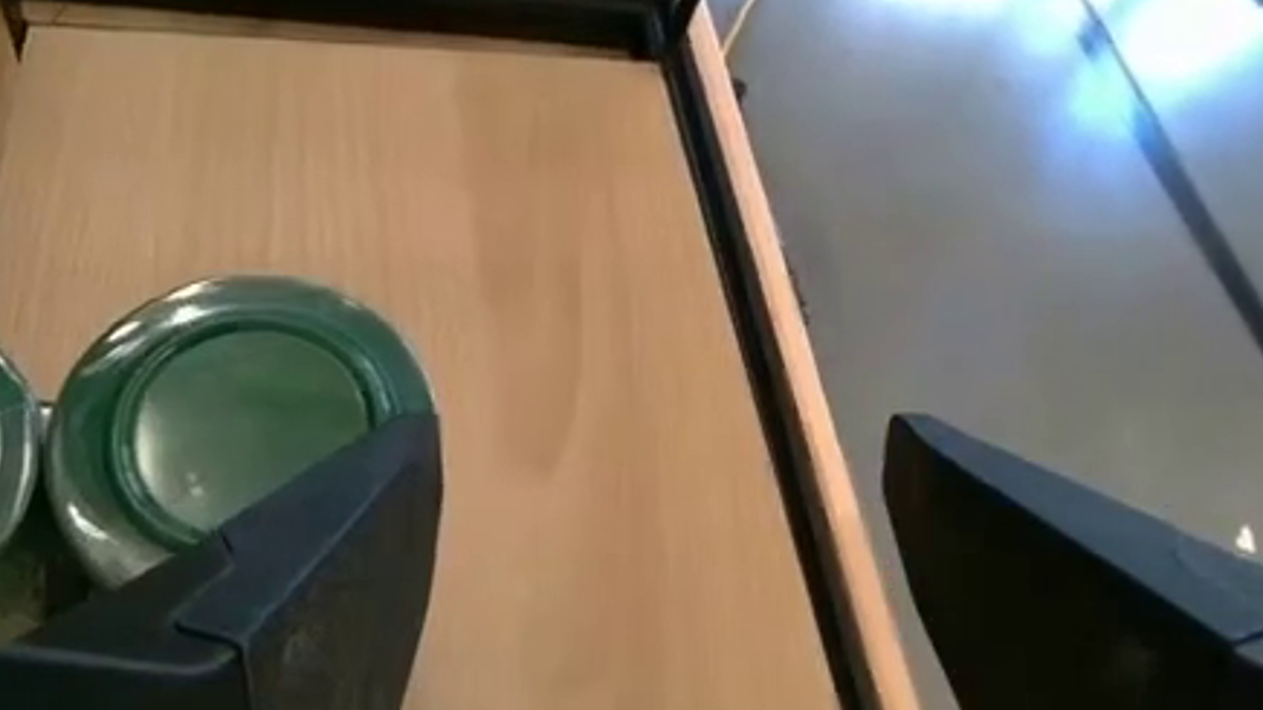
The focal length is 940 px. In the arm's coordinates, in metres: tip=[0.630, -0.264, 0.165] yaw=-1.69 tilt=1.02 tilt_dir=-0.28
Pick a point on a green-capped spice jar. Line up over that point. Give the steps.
Green-capped spice jar: pixel (250, 372)
Where the gripper would land: (486, 689)
Offset right in the picture ≈ -0.050 m
Offset up in the picture ≈ 0.011 m
Picture right, in the arm's axes = (cos(yaw), sin(yaw)) = (cos(-1.69), sin(-1.69)) = (-0.119, -0.993)
Picture up, in the arm's axes = (-sin(yaw), cos(yaw)) = (0.993, -0.119)
Move = offset right × picture right + offset up × picture up = -0.050 × (-0.119, -0.993) + 0.011 × (0.993, -0.119) = (0.017, 0.048) m
New position = tip + move = (0.630, -0.264) + (0.017, 0.048) = (0.647, -0.216) m
Length of the move = √(0.017² + 0.048²) = 0.051 m
Lined up already (within 0.02 m)? 0.051 ≥ 0.02, so no
